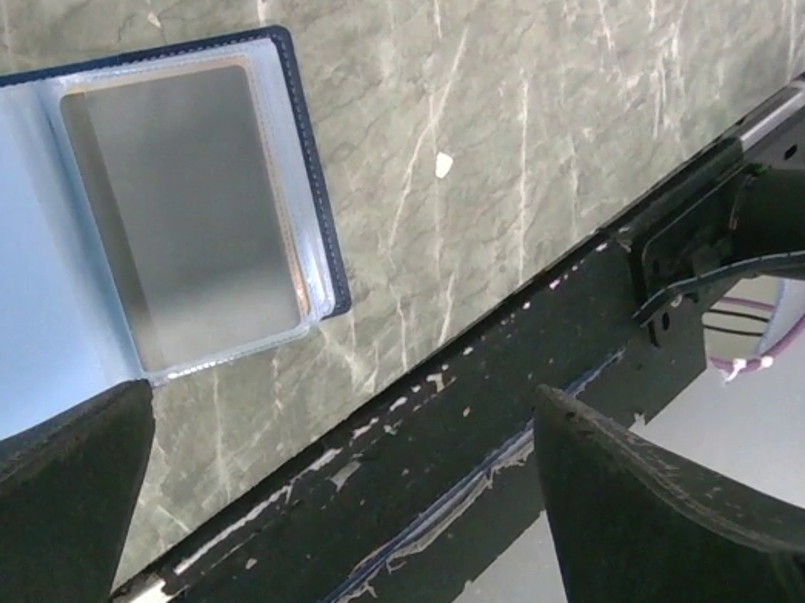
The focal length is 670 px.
remaining stroke from the gripper tips to the card holder seen at column 63, row 219:
5.9 cm
the card holder seen at column 63, row 219 horizontal side vs hand:
Left
